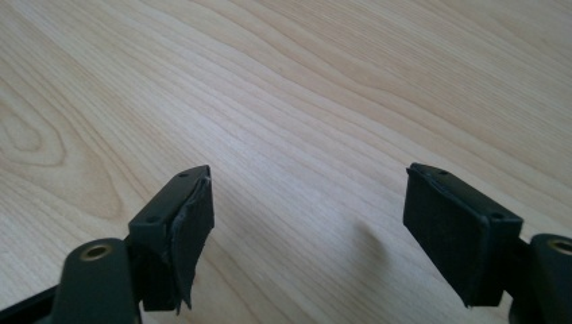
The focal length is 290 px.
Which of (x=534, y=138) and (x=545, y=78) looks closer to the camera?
(x=534, y=138)

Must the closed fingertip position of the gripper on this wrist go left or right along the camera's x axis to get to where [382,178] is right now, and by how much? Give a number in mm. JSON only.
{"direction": "right", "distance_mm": 34}

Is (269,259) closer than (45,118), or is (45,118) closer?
(269,259)

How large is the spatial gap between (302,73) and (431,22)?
9.9cm

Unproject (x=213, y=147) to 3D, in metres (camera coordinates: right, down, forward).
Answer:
(-0.032, -0.006, 0.132)

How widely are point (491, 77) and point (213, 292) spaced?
0.18 meters

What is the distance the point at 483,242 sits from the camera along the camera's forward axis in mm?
64

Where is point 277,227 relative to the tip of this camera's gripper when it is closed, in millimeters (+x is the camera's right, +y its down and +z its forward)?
(-12, 20, 5)

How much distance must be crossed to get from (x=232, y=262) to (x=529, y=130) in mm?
160

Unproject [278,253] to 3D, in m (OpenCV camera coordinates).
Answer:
(-0.003, 0.035, 0.113)

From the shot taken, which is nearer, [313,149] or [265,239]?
[265,239]

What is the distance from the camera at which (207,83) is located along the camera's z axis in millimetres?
150

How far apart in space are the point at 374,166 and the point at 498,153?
64 millimetres

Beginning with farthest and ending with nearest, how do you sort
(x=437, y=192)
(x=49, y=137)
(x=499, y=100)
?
(x=499, y=100)
(x=49, y=137)
(x=437, y=192)

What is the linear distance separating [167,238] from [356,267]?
0.248 feet

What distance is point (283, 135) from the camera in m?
0.14

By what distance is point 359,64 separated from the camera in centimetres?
16.4

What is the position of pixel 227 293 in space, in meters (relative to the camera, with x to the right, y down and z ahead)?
(-0.021, 0.047, 0.105)

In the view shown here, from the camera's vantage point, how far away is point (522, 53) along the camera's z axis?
0.586 ft

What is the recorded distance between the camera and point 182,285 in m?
0.07

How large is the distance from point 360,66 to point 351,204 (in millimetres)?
82

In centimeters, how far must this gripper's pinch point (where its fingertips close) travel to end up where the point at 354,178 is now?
2.8

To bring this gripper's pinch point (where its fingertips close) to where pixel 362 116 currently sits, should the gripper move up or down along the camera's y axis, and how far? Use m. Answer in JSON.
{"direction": "up", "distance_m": 0.029}

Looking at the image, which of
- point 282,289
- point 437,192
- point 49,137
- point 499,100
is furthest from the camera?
point 499,100

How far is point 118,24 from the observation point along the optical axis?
16.6 centimetres

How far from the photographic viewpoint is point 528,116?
15.5 cm

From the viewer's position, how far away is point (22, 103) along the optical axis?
0.446ft
